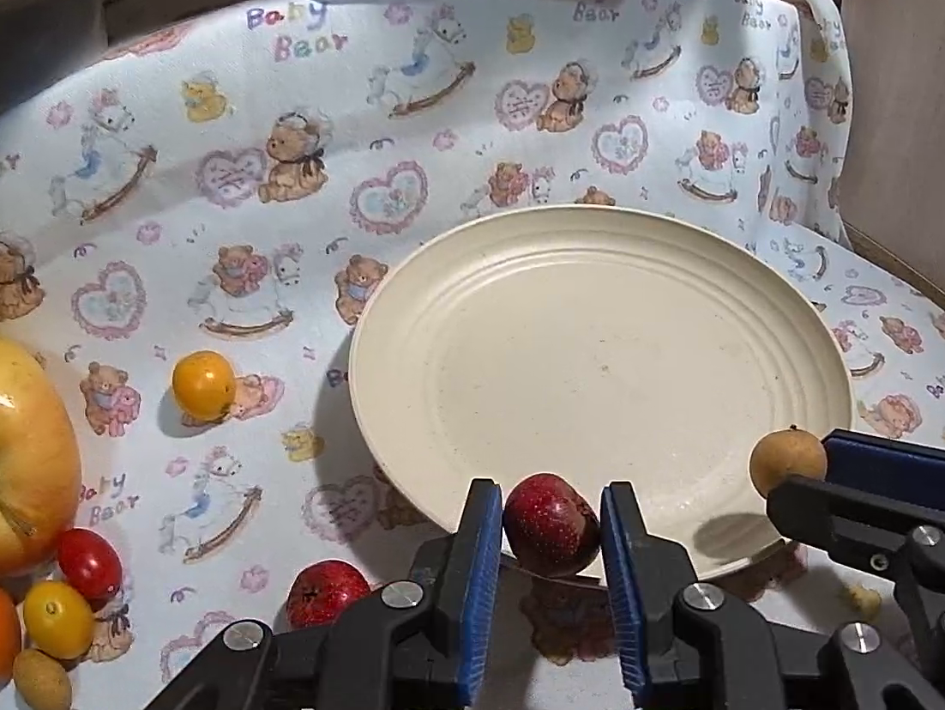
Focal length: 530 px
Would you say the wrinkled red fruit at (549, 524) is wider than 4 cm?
no

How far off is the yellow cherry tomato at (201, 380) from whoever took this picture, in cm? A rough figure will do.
Around 18 cm.

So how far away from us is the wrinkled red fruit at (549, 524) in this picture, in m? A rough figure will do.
It's 0.12 m away.

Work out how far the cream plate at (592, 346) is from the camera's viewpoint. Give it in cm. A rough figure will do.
I'd say 22 cm.

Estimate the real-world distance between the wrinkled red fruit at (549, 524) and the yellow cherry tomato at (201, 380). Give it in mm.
150 mm

